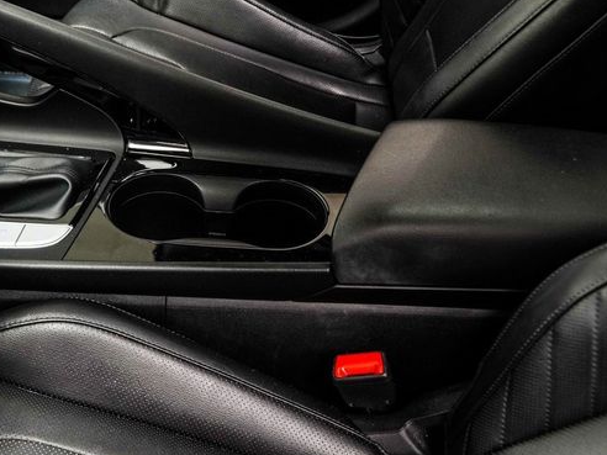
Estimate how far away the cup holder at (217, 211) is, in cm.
68.0
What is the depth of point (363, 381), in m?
0.615
